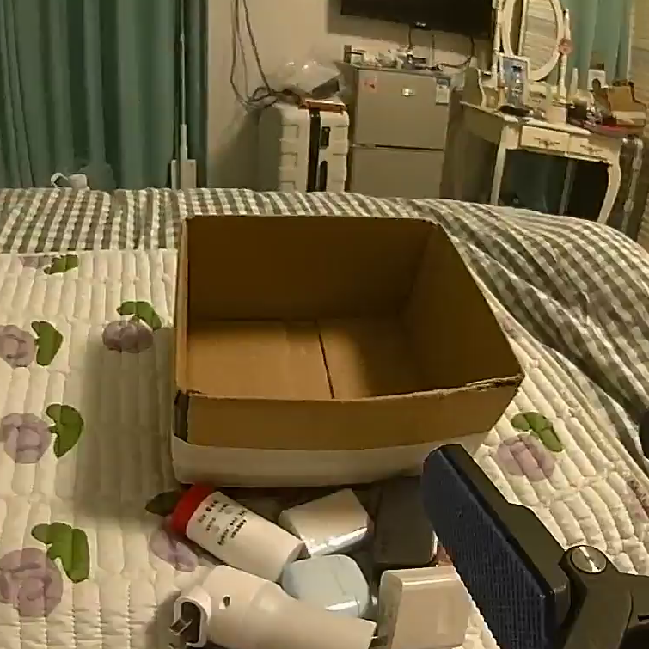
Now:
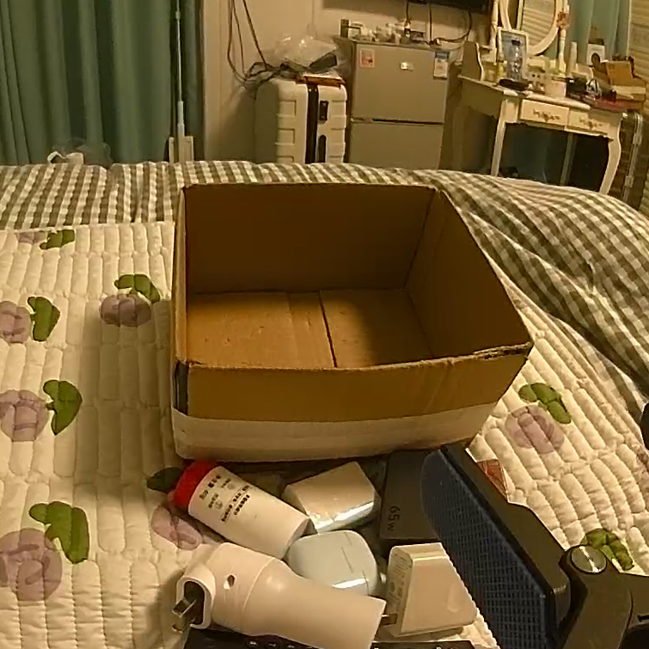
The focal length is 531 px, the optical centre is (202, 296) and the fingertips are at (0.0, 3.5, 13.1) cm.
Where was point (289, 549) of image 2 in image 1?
[283, 572]
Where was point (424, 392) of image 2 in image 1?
[416, 422]
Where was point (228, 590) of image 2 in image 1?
[223, 611]
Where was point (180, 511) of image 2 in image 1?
[178, 534]
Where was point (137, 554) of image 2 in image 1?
[136, 574]
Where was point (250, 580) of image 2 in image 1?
[245, 600]
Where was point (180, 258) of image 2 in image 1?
[182, 286]
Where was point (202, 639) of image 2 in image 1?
out of view
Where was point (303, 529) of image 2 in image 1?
[297, 553]
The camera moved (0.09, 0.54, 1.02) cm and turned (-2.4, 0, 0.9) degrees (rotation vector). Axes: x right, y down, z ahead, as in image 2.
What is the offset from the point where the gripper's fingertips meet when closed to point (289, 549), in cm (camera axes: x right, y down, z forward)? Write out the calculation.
Match in image 1: (283, 572)
Lens distortion: too large to triangulate
Depth ≈ 27.0 cm
Right of the camera ≈ 4.9 cm
Down from the camera ≈ 14.2 cm
Offset = (right, down, depth) - fingertips = (4.9, 14.2, 27.0) - (0.0, 3.5, 13.1) = (4.9, 10.7, 13.9) cm
Would closing now pinch that exact spot? no
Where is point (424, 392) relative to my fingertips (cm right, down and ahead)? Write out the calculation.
Match in image 1: (416, 422)
Lens distortion: too large to triangulate
Depth ≈ 28.3 cm
Right of the camera ≈ 12.8 cm
Down from the camera ≈ 5.5 cm
Offset = (right, down, depth) - fingertips = (12.8, 5.5, 28.3) - (0.0, 3.5, 13.1) = (12.8, 2.0, 15.2) cm
Would closing now pinch that exact spot? no
